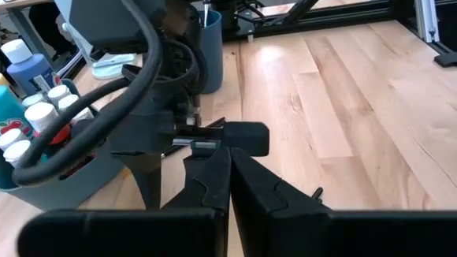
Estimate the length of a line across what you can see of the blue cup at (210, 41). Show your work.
Real size ≈ 13.3 cm
Edges: (209, 10), (213, 91)
Size in the image = sqrt((213 - 209)^2 + (91 - 10)^2) = 81 px
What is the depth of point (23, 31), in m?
2.33
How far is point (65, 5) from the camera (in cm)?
45.9
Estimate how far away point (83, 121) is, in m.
0.26
